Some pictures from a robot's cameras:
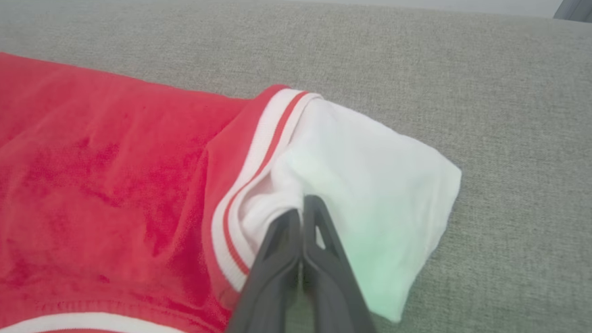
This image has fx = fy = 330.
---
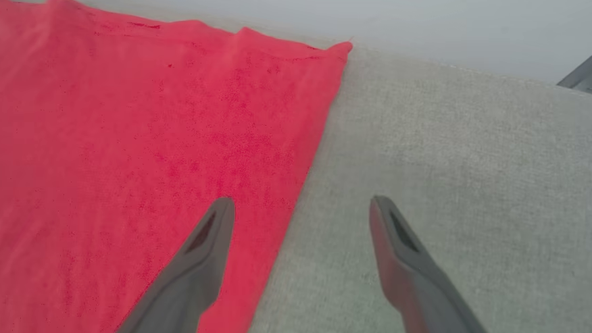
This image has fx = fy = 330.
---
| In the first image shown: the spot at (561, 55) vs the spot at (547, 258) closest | spot at (547, 258) |
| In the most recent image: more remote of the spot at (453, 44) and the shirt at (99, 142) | spot at (453, 44) |
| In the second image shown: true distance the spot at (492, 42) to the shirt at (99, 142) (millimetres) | 413 |
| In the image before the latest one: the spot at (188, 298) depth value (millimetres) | 147 |
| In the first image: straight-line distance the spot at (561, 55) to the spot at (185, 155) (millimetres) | 254 |
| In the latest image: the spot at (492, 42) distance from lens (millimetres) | 378 |
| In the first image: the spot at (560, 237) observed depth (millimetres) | 162 |
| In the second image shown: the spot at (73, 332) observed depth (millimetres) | 198 |
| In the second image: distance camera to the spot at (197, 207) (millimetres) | 217 |
